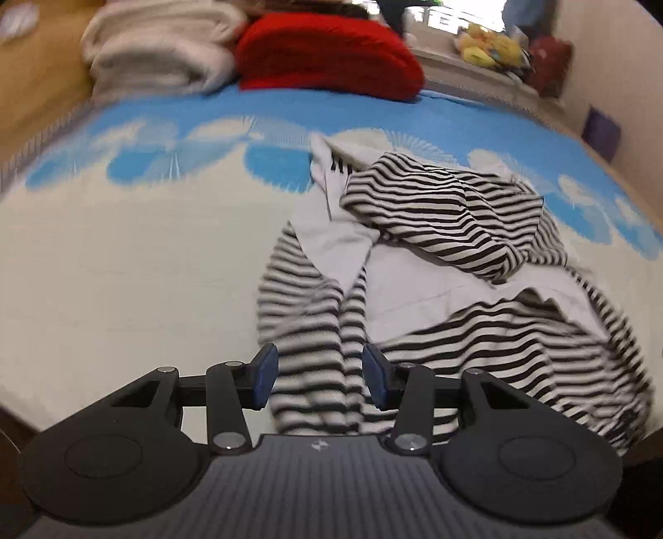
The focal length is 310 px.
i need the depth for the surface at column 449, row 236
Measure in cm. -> 34.1 cm
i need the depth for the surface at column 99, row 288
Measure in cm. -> 29.0 cm
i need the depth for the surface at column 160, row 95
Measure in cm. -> 73.5 cm
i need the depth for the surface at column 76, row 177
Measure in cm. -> 44.2 cm
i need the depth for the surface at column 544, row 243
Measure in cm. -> 37.0 cm
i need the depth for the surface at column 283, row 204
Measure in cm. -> 40.8 cm
